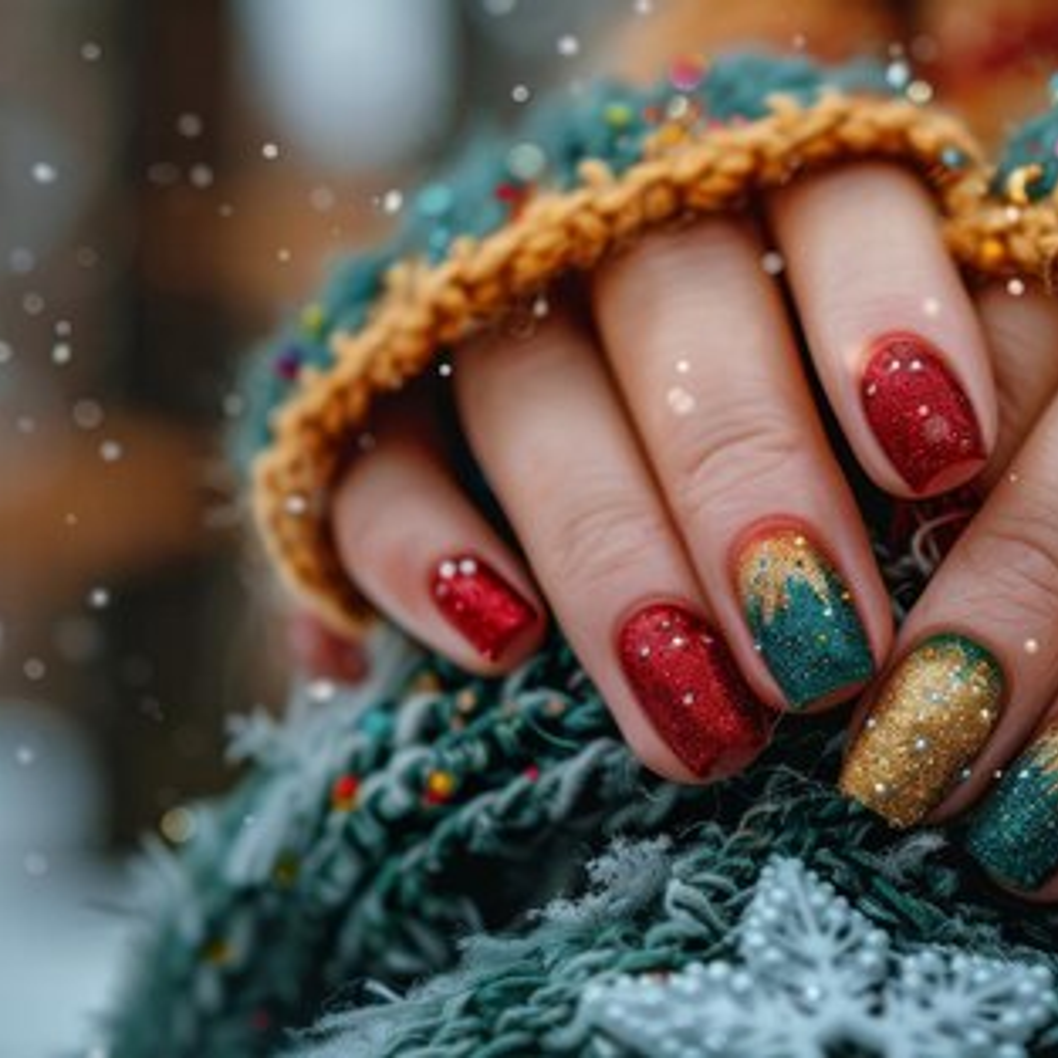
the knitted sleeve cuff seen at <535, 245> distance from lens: 30.5 cm.
